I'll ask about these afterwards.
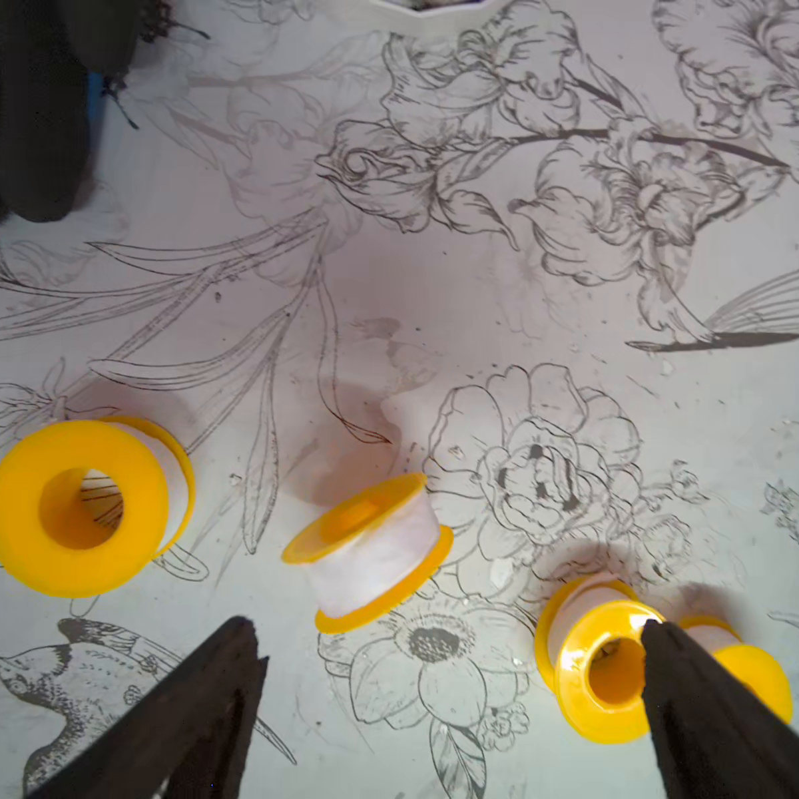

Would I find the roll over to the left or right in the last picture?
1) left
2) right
1) left
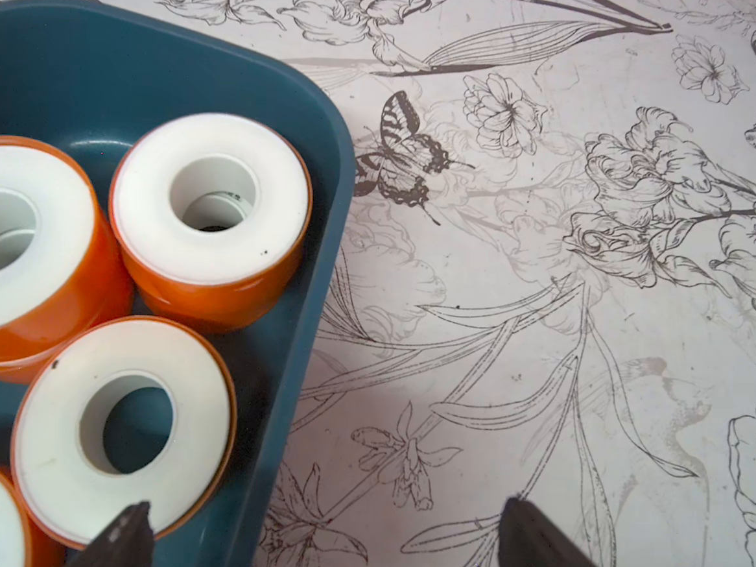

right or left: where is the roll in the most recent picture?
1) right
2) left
2) left
